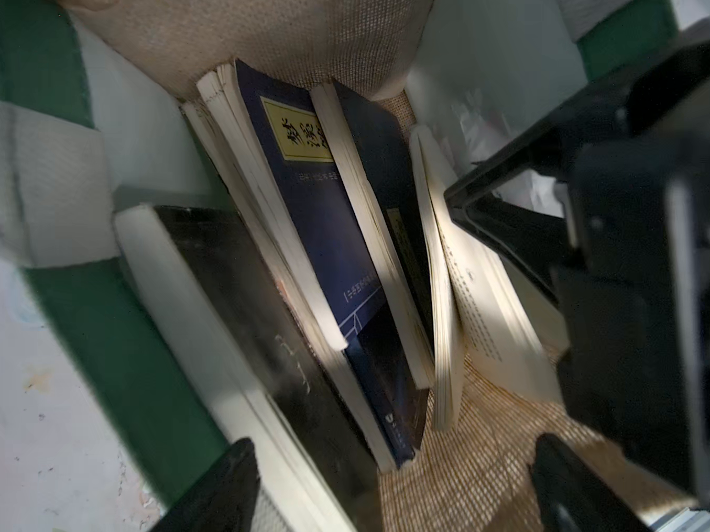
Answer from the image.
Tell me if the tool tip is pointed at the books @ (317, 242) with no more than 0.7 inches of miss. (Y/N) N
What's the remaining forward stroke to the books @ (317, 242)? approx. 9 centimetres
